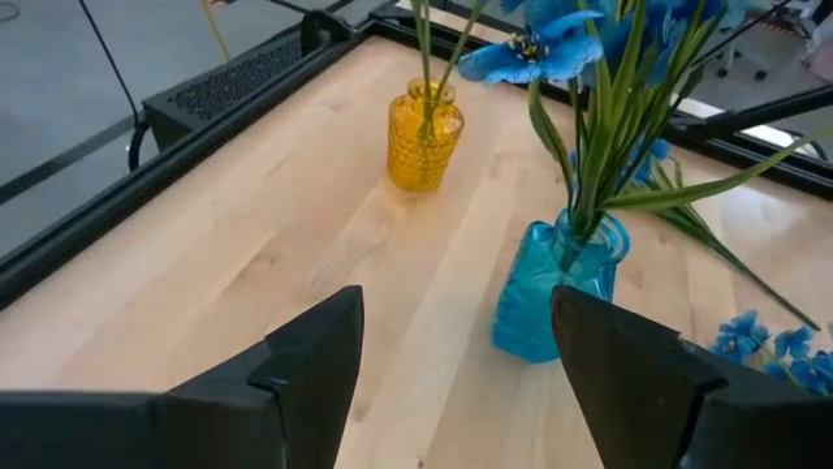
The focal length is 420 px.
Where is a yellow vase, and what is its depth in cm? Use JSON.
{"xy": [421, 141], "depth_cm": 40.3}
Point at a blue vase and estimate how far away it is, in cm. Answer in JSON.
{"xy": [522, 327], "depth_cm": 30.2}
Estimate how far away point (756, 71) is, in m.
3.406
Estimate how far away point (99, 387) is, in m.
0.270
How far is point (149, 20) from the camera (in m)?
2.365
